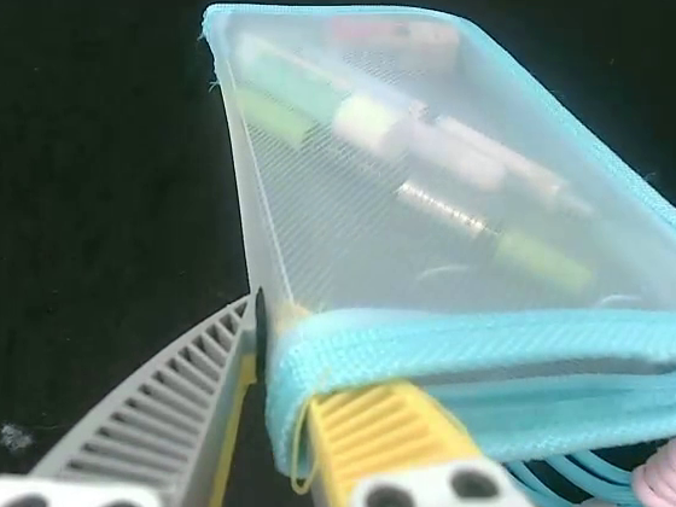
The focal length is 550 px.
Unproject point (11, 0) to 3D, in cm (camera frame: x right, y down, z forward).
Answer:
(-16.6, -12.8, 26.9)

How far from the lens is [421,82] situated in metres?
0.265

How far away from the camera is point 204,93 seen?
0.876ft

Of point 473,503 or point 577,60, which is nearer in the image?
point 473,503

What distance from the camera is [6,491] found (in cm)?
7.0

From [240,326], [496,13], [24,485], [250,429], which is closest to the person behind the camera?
[24,485]

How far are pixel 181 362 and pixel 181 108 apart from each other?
0.620 feet

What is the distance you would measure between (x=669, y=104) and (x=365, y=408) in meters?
0.284

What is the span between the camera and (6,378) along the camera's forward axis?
222mm

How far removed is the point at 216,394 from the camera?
3.87 inches

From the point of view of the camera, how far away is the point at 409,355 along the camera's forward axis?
4.10 inches

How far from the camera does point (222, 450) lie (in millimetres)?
99

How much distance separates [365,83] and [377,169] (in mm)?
54

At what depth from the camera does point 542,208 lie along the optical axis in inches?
8.50

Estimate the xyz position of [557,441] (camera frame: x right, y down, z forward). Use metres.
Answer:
(0.048, 0.041, 0.125)

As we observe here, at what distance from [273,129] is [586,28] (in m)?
0.192

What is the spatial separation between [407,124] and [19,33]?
0.197 m

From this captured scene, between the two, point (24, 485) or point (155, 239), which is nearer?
point (24, 485)

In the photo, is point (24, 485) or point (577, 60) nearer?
point (24, 485)

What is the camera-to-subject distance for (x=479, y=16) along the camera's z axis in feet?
0.977

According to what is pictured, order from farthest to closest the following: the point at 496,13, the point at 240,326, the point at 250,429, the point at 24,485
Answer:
the point at 496,13 > the point at 250,429 > the point at 240,326 > the point at 24,485

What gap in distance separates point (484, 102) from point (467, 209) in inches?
2.67

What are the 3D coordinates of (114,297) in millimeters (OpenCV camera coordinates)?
(-97, 19, 235)
